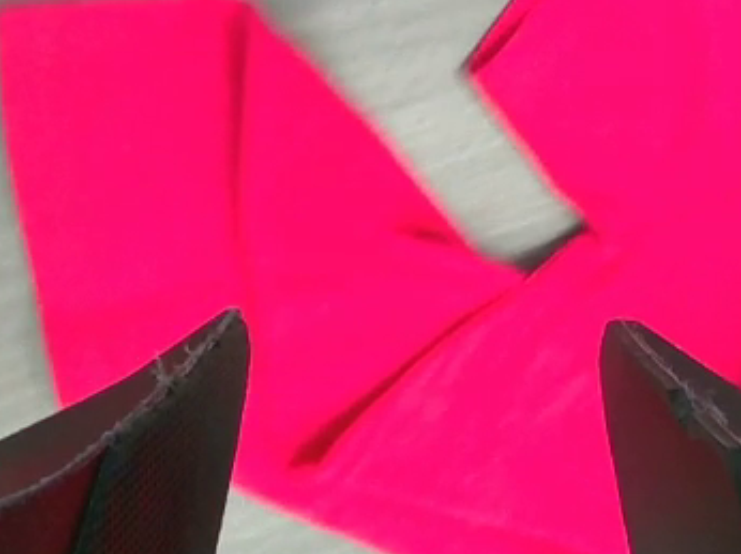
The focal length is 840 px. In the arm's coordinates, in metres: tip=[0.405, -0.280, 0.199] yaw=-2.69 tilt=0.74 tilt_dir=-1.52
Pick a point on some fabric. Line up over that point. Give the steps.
Fabric: at (198, 178)
Where the gripper would land: (271, 183)
Gap right in the picture ≈ -0.026 m
Gap up in the picture ≈ 0.004 m
Picture right, in the arm's axes = (cos(yaw), sin(yaw)) = (cos(-2.69), sin(-2.69)) = (-0.900, -0.436)
Picture up, in the arm's axes = (-sin(yaw), cos(yaw)) = (0.436, -0.900)
Move = gap right · picture right + gap up · picture up = -0.026 · (-0.900, -0.436) + 0.004 · (0.436, -0.900) = (0.025, 0.008) m
New position = tip + move = (0.405, -0.280) + (0.025, 0.008) = (0.430, -0.272) m
Length of the move = √(0.025² + 0.008²) = 0.026 m
Lined up to begin with (within 0.02 m)? 0.026 ≥ 0.02, so no
